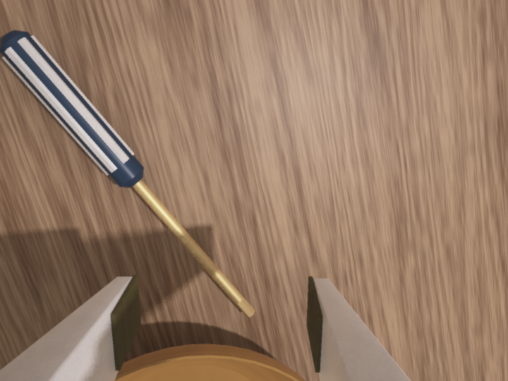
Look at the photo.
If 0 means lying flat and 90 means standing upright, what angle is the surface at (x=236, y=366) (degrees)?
31

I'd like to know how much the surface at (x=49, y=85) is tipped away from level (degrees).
7

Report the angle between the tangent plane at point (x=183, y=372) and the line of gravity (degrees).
90

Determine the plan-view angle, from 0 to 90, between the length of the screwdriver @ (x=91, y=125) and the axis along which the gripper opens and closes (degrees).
53

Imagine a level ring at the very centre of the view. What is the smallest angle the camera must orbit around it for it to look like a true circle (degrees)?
16

